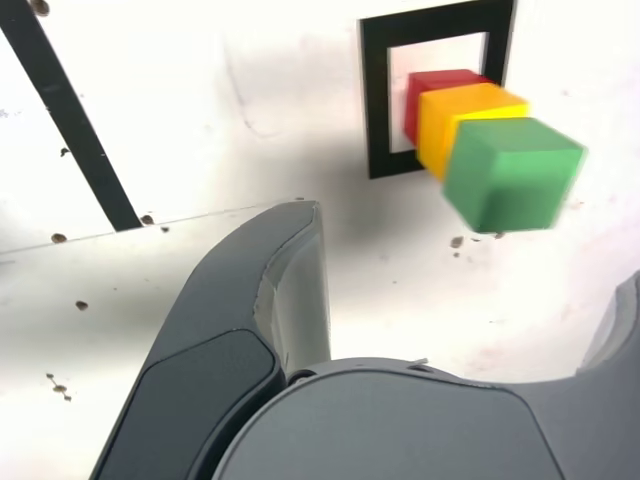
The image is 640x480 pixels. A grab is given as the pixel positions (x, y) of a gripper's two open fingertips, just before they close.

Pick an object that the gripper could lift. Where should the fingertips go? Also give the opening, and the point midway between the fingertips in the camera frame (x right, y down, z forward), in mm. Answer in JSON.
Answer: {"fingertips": [[444, 213], [536, 98]], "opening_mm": 66, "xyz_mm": [83, -39, 189]}

